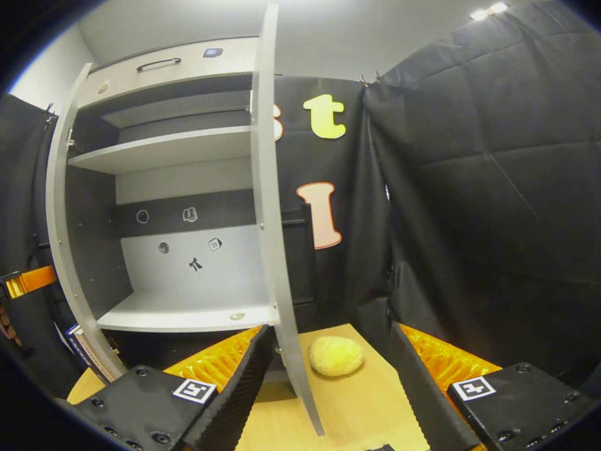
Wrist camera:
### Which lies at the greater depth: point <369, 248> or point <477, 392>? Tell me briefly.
When point <369, 248> and point <477, 392> are compared by camera distance, the farther is point <369, 248>.

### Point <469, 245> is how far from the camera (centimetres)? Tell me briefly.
From the lens, point <469, 245> is about 64.8cm away.

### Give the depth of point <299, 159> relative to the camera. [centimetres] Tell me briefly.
Point <299, 159> has a depth from the camera of 100.2cm.

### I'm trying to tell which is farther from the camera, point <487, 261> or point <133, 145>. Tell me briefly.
Comparing point <133, 145> and point <487, 261>, the more distant object is point <487, 261>.

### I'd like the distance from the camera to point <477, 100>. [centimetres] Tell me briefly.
The estimated depth of point <477, 100> from the camera is 50.3cm.

